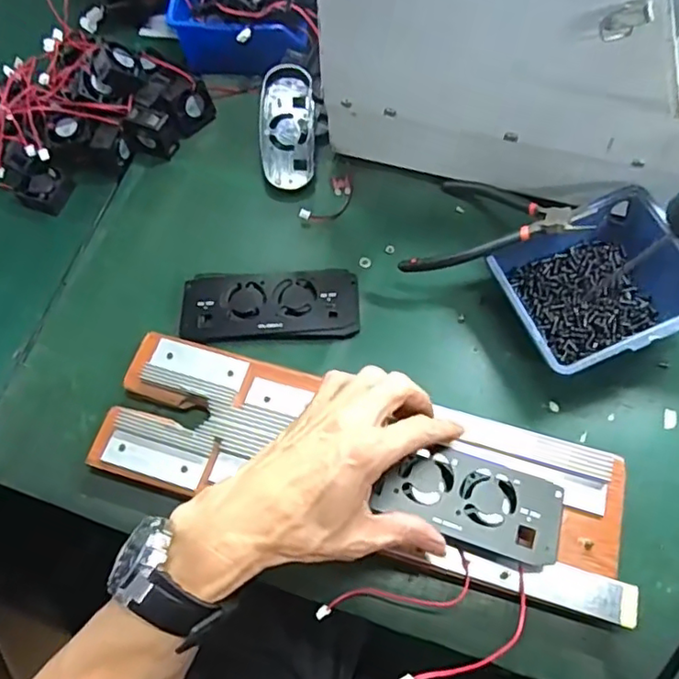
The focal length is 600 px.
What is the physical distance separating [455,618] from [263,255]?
326 millimetres

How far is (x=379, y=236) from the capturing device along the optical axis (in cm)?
54.0

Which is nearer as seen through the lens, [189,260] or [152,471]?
[152,471]

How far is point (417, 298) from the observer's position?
51.0 cm

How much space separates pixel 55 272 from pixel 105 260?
0.045 meters

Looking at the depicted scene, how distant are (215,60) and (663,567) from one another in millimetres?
592

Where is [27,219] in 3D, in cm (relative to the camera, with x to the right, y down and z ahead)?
(-28.7, -11.0, 55.3)

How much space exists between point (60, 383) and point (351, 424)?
0.884 feet

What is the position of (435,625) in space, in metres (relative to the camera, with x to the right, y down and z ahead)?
(0.066, 0.196, 0.412)

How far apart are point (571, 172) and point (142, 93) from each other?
1.296 feet

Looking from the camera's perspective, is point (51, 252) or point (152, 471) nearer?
point (152, 471)

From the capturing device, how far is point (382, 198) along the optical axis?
0.561 metres

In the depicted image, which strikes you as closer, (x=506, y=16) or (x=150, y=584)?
(x=150, y=584)

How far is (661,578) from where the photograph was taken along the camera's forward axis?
414mm

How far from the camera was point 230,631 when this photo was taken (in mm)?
485

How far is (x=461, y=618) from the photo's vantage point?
1.347ft

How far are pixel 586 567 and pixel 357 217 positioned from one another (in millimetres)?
338

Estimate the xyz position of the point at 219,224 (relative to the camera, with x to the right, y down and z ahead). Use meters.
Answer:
(-0.111, -0.106, 0.556)

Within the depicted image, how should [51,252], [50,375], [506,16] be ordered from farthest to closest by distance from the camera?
1. [51,252]
2. [50,375]
3. [506,16]

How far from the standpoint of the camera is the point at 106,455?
437 mm

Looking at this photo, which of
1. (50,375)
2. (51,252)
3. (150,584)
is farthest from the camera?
(51,252)

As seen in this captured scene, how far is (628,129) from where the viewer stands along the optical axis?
1.449ft

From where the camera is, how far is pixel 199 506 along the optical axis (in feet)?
1.135
